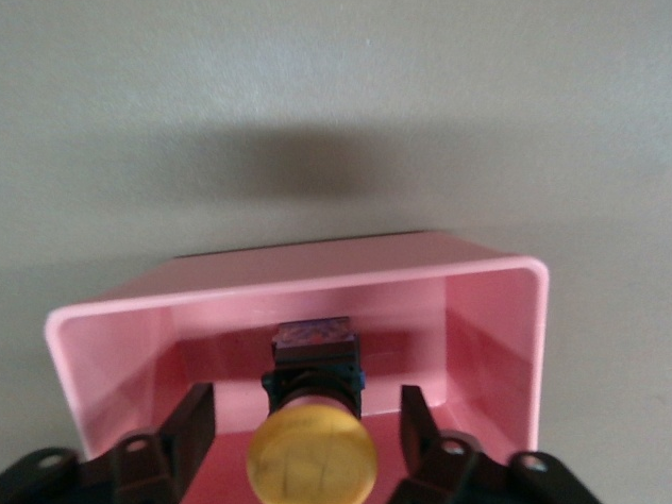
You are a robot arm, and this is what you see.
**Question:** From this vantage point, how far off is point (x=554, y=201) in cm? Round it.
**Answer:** 19 cm

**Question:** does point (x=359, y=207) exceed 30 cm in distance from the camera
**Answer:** no

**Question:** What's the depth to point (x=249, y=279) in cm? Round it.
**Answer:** 13 cm

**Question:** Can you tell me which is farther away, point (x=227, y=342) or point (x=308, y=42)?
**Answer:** point (x=227, y=342)

